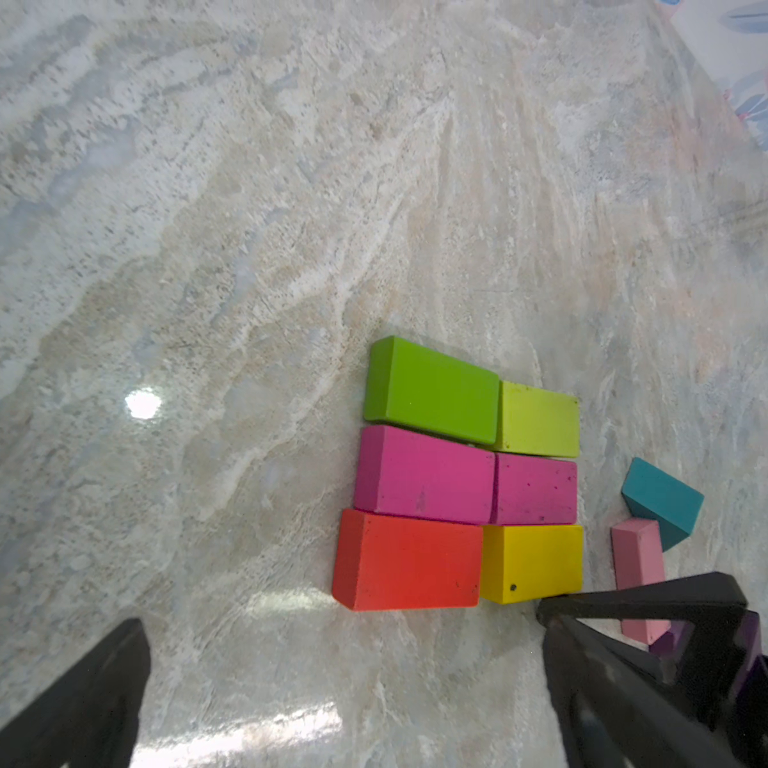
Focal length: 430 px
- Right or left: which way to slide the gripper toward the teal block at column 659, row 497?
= right
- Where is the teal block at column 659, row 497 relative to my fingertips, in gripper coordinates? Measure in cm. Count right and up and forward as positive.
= (+19.1, -8.6, +14.5)
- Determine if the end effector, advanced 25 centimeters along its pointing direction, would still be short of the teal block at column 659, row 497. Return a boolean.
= false
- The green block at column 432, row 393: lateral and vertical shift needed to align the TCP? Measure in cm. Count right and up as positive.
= (+3.3, +1.2)
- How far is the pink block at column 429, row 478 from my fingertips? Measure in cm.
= 7.6
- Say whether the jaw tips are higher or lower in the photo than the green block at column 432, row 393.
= lower
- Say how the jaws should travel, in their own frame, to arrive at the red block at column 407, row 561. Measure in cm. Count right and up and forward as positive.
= (+2.1, -3.3, +4.9)
